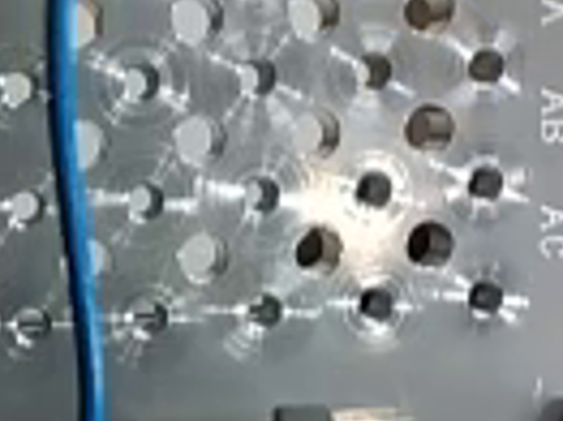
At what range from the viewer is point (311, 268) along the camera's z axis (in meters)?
0.226

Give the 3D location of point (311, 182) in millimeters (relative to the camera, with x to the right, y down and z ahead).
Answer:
(5, -5, 225)

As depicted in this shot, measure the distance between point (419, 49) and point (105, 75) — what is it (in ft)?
0.178

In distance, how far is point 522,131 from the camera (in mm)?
234

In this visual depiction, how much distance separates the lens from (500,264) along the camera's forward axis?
235 mm

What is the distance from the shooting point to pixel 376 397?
23.0 cm

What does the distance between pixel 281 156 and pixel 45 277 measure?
0.045 metres

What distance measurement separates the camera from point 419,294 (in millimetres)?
231

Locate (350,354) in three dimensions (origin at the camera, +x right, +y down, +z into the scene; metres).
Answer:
(0.012, 0.025, 0.228)

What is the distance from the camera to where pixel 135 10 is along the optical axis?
21.5 cm

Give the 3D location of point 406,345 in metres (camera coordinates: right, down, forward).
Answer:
(0.022, 0.024, 0.231)

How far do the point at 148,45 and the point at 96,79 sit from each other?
0.010 meters

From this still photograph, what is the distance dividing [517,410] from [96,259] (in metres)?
0.081

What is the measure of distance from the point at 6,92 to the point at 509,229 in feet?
0.298

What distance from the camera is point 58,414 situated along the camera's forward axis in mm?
216

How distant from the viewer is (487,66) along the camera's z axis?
232 mm

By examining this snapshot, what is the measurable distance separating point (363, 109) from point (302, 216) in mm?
21

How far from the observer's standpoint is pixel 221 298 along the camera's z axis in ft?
0.728
